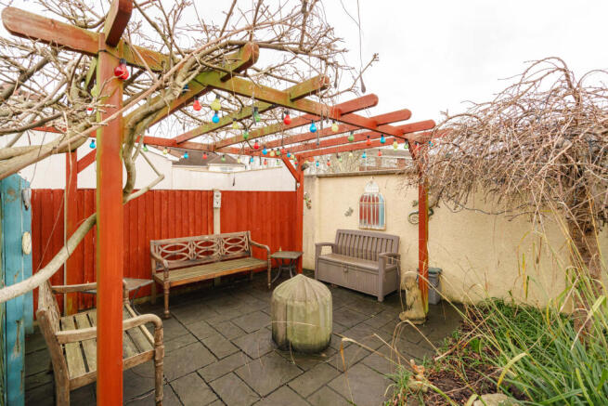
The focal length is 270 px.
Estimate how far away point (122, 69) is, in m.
1.191
